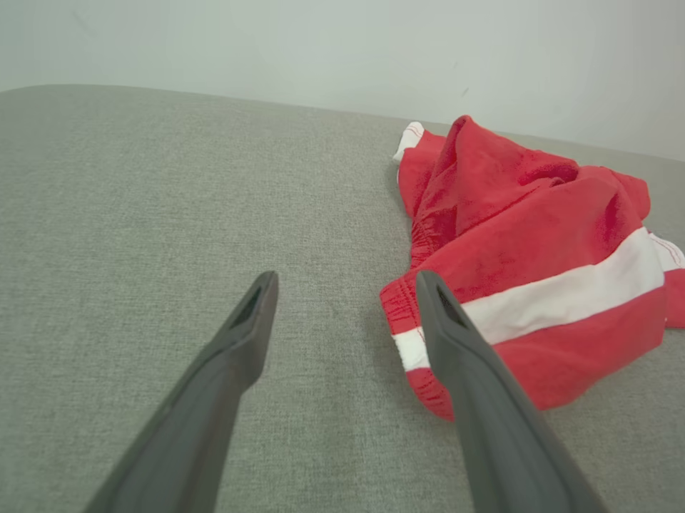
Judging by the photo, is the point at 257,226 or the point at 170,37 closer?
the point at 257,226

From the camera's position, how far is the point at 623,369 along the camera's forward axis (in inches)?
7.82

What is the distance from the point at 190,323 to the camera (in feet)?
0.559

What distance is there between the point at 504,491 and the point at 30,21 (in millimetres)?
664

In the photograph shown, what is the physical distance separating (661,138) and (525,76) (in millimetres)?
346

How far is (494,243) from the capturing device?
0.166 meters

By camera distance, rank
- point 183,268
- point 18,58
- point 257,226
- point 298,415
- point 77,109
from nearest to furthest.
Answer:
point 298,415
point 183,268
point 257,226
point 77,109
point 18,58

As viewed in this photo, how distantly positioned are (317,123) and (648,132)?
680 mm

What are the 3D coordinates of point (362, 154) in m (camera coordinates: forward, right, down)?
(0.304, 0.017, -0.090)

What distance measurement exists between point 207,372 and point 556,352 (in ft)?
0.494

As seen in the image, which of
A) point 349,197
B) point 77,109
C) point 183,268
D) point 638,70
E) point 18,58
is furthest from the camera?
point 638,70

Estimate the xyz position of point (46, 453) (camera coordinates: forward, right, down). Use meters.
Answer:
(0.125, -0.110, 0.074)

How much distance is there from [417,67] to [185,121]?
37.1cm

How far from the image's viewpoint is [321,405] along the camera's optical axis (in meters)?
0.158

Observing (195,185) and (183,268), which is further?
(195,185)

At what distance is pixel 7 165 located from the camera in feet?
0.765

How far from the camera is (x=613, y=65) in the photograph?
1.782ft

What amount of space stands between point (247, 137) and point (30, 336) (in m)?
0.208

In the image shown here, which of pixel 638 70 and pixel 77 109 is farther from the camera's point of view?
pixel 638 70

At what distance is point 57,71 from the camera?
1.523 ft

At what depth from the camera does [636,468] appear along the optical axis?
0.162 meters

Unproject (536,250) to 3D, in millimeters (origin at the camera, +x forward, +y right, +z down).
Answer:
(173, 97, -3)

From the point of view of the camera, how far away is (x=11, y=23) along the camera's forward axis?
1.372 ft
